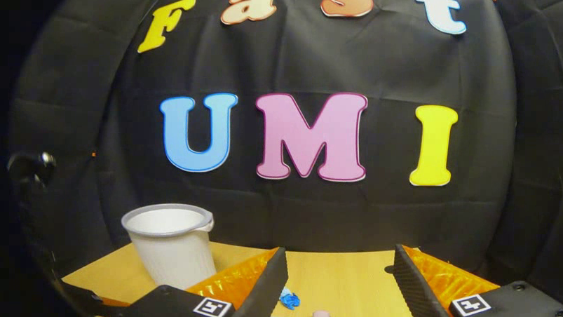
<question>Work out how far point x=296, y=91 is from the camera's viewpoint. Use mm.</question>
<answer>The camera is 696 millimetres from point x=296, y=91.</answer>
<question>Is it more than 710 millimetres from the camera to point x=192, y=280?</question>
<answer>nope</answer>
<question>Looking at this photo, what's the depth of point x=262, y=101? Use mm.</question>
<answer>Roughly 727 millimetres.</answer>
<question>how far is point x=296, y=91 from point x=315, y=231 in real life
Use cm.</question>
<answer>Estimated: 54.3 centimetres.</answer>
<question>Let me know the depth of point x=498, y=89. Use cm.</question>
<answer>It's about 49.2 centimetres away.</answer>
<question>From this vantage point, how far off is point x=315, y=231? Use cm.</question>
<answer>Roughly 74.6 centimetres.</answer>
